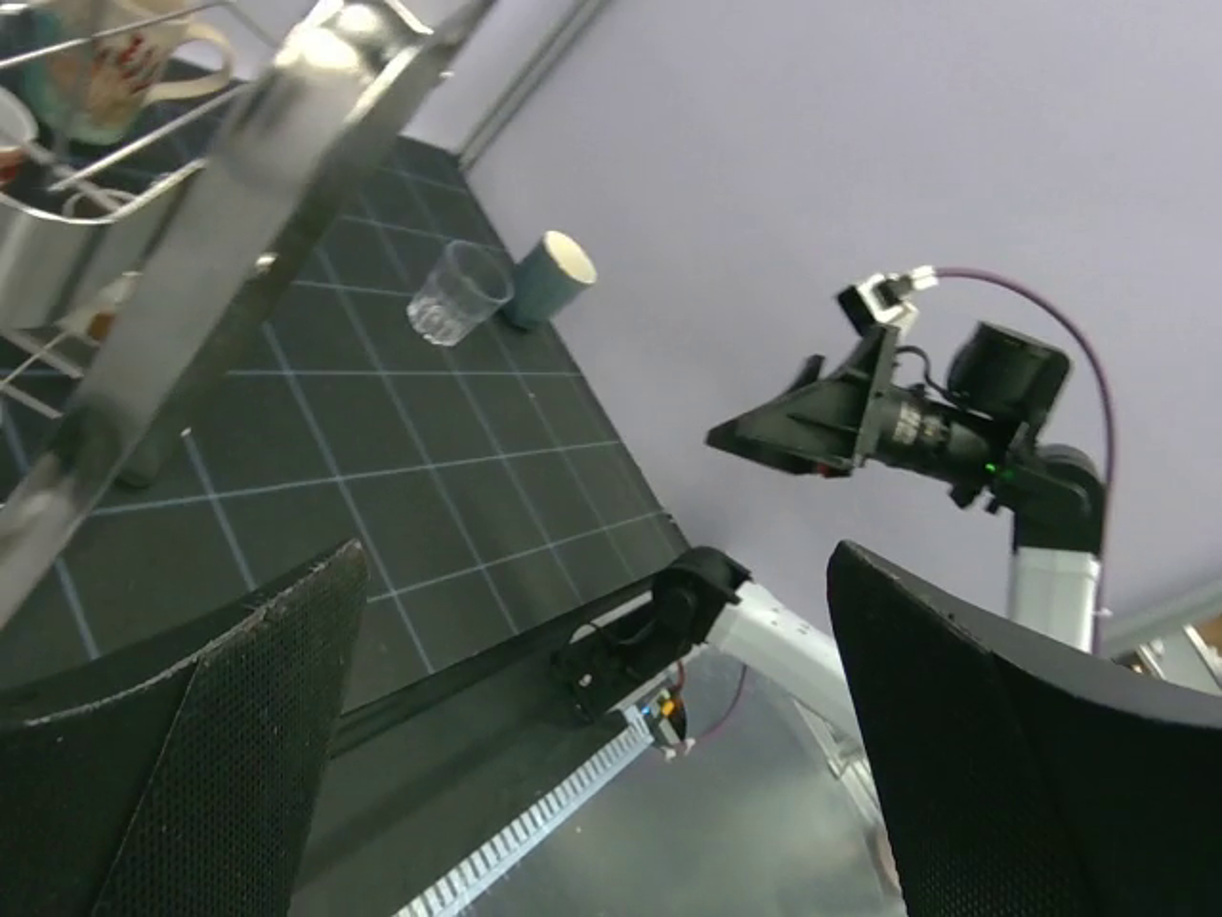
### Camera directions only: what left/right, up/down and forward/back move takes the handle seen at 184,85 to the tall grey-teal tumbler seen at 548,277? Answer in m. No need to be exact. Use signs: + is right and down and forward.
0.30, 0.11, 0.26

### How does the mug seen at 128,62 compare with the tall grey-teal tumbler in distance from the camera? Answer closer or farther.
closer

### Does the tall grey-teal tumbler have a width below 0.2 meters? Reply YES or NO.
YES.

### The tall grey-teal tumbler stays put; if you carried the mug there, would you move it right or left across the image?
right

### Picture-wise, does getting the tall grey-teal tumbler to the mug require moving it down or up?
up

